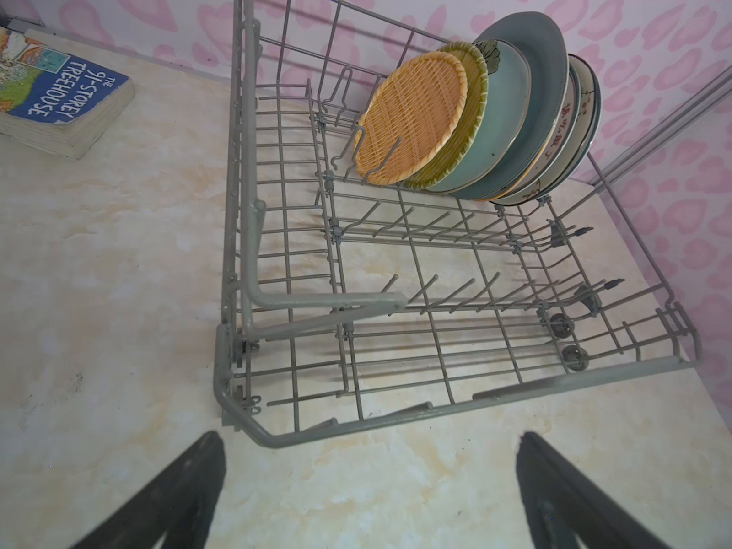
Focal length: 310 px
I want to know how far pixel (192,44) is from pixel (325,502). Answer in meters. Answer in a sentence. As the crow flies, pixel (192,44) to pixel (325,502) is 0.60 m.
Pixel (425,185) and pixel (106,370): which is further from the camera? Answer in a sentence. In terms of distance to the camera, between pixel (425,185) and pixel (106,370) the larger belongs to pixel (425,185).
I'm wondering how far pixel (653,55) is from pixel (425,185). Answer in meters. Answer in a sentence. The 3D distance between pixel (425,185) and pixel (653,55) comes to 0.54 m.
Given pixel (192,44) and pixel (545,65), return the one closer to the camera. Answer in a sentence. Of the two, pixel (192,44) and pixel (545,65), the one nearest the camera is pixel (545,65).
